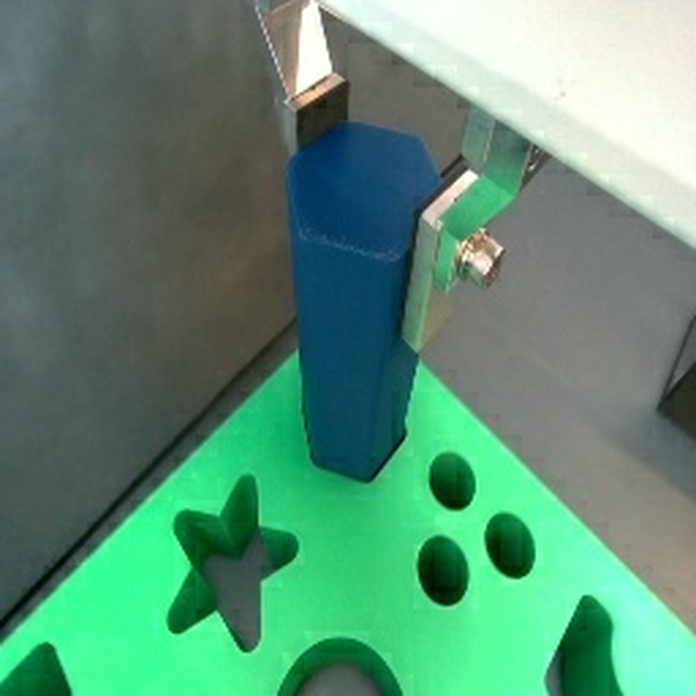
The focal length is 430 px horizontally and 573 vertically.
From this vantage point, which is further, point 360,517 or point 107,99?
point 107,99

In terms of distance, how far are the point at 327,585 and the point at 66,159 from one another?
8.27 inches

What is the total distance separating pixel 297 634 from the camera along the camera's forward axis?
168 mm

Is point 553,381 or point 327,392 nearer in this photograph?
point 327,392

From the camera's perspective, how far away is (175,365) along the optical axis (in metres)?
0.26

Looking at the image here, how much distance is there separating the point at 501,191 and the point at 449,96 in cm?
31.7

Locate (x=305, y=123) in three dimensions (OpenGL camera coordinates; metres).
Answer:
(-0.011, 0.055, -0.137)

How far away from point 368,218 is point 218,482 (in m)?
0.12

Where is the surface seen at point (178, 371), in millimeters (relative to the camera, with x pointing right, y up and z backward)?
(-98, -9, -258)

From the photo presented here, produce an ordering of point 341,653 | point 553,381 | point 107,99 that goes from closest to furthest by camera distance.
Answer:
point 341,653 < point 107,99 < point 553,381

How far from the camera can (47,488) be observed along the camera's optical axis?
22.3cm

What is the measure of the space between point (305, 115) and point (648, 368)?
0.896ft

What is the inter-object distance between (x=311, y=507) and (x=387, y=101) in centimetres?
25.5

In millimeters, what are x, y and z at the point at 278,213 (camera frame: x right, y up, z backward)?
(-42, 71, -292)

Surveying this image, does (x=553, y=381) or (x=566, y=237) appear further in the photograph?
(x=566, y=237)

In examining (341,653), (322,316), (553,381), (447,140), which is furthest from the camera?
(447,140)

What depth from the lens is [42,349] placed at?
219 mm

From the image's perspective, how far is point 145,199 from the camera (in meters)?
0.24

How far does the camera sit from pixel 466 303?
312 millimetres

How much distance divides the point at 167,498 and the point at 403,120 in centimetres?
28.0

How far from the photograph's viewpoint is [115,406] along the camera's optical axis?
0.786ft

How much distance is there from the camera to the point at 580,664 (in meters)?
0.19

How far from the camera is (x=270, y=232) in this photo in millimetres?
288
